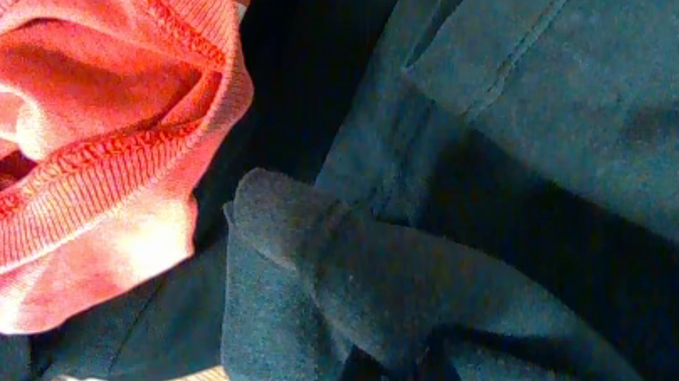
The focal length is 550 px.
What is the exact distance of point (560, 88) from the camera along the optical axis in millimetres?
158

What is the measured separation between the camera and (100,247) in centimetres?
16.4

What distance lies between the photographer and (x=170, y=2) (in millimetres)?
143

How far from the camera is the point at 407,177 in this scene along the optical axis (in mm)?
168

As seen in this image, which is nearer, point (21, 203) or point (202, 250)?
point (21, 203)

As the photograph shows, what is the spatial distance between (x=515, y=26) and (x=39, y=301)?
158mm

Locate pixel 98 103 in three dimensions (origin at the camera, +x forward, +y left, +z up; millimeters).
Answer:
(151, 63, 23)

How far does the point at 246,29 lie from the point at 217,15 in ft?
0.08

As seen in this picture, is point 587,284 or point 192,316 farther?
point 192,316

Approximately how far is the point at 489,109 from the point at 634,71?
0.05 m

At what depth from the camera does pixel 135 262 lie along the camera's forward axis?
0.17 meters

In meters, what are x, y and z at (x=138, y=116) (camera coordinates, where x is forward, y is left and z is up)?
(0.154, 0.054, 0.020)

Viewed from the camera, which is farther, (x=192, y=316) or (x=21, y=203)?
(x=192, y=316)

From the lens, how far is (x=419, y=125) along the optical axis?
0.17m

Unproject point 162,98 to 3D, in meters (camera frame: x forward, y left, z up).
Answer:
(0.158, 0.049, 0.026)

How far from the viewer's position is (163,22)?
0.475ft

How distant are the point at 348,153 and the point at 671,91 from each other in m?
0.10

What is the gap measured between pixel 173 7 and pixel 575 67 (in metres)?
0.12

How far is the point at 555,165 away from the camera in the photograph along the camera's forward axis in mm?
160

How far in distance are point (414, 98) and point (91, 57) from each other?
0.299ft

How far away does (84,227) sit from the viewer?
0.14 m
